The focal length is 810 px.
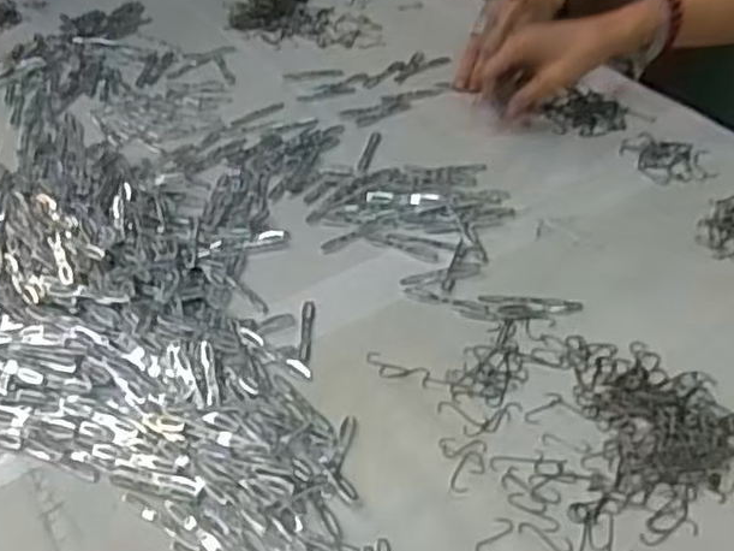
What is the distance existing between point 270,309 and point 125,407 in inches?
6.09

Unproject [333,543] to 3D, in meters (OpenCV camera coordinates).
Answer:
(-0.022, 0.176, 0.523)

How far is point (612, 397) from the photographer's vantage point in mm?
632

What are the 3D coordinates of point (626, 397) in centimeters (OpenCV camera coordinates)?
(18.5, 9.2, 63.3)

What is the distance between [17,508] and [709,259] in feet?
1.978

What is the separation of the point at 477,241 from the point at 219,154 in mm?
284

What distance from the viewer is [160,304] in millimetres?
653

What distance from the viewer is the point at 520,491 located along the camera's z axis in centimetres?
57.0

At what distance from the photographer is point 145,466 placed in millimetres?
557

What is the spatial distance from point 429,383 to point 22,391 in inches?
12.55

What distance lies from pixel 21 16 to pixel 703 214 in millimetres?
871

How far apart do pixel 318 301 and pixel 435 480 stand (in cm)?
19.6

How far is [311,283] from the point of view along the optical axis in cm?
71.5

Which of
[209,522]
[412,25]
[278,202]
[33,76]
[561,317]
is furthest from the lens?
[412,25]

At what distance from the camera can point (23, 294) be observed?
632mm

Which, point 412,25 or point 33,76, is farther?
point 412,25

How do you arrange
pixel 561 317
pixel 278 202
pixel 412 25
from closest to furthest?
pixel 561 317 < pixel 278 202 < pixel 412 25

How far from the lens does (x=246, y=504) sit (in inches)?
21.00

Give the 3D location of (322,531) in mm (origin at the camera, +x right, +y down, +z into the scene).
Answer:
(-29, 171, 531)

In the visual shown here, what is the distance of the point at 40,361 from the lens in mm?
607

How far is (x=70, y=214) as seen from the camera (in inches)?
27.27

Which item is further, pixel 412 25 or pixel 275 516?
pixel 412 25

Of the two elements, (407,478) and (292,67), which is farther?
(292,67)
